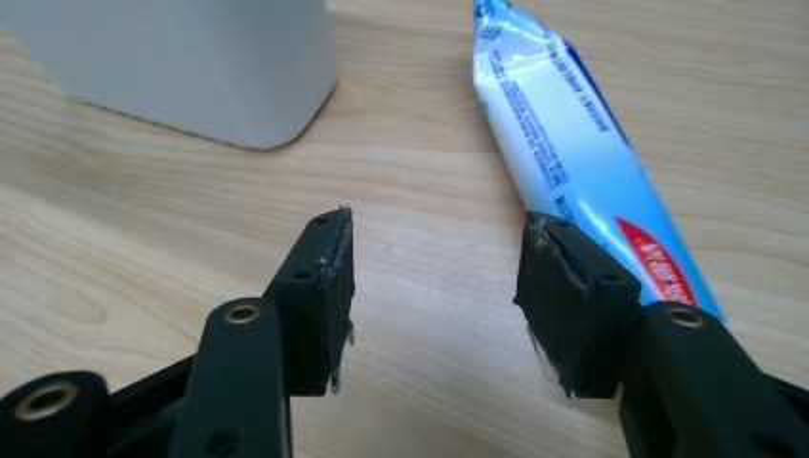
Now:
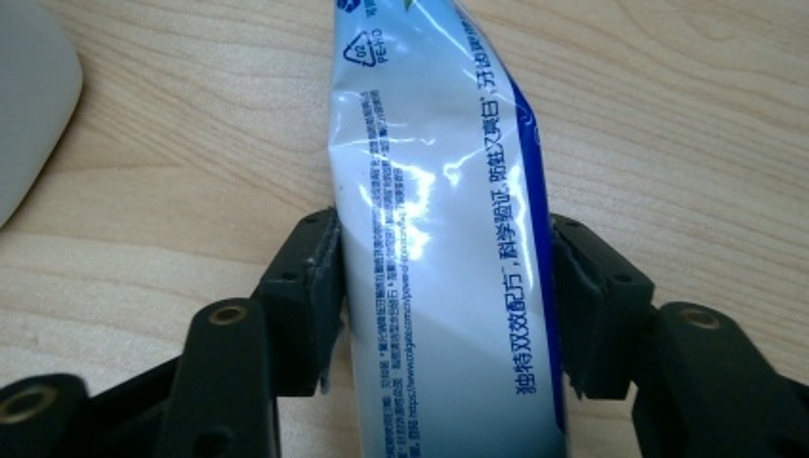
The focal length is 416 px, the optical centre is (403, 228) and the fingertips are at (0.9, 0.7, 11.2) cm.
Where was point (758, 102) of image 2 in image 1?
[699, 73]
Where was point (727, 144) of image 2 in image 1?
[687, 91]
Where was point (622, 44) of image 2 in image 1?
[615, 56]
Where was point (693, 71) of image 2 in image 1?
[657, 63]
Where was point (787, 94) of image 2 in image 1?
[715, 70]
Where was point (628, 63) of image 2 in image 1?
[620, 63]
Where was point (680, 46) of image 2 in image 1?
[646, 54]
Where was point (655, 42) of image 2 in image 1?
[632, 54]
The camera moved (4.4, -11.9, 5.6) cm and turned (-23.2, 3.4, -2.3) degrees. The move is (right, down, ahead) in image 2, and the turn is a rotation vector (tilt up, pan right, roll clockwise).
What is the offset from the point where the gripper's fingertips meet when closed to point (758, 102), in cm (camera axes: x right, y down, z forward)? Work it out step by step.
Same point in image 1: (699, 73)
Lens distortion: small
Corrected for the turn = (699, 73) rotated by (23.2, -3.4, 2.3) degrees = (748, -137)
Shift in y = -137 − 102 = -239 px
Pixels from centre = -137 − 228 = -365 px
Depth = (focal length × move down − pixels from centre × move ahead) / shift = (416 × (-11.9) − (-365) × 5.6) / (-239) = (-4950.4 − (-2044)) / (-239) = -2906.4 / (-239) = 12.2 cm
Right of the camera = (x − centre x) × depth / focal length = (758 − 403) × 12.2 / 416 = 10.4 cm
Down from the camera = (y − centre y) × depth / focal length = (102 − 228) × 12.2 / 416 = -3.7 cm
From the fingertips = (right, down, depth) − fingertips = (10.4, -3.7, 12.2) − (0.9, 0.7, 11.2) = (9.5, -4.4, 1.0) cm
Is that point where the fingertips would close? no
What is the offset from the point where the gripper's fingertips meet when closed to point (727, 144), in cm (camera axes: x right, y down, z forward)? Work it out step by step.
Same point in image 1: (687, 91)
Lens distortion: small
Corrected for the turn = (687, 91) rotated by (23.2, -3.4, 2.3) degrees = (727, -111)
Shift in y = -111 − 144 = -255 px
Pixels from centre = -111 − 228 = -339 px
Depth = (focal length × move down − pixels from centre × move ahead) / shift = (416 × (-11.9) − (-339) × 5.6) / (-255) = (-4950.4 − (-1898.4)) / (-255) = -3052 / (-255) = 12.0 cm
Right of the camera ≈ 9.5 cm
Down from the camera ≈ -2.5 cm
From the fingertips = (right, down, depth) − fingertips = (9.5, -2.5, 12.0) − (0.9, 0.7, 11.2) = (8.6, -3.2, 0.8) cm
Is that point where the fingertips would close? no
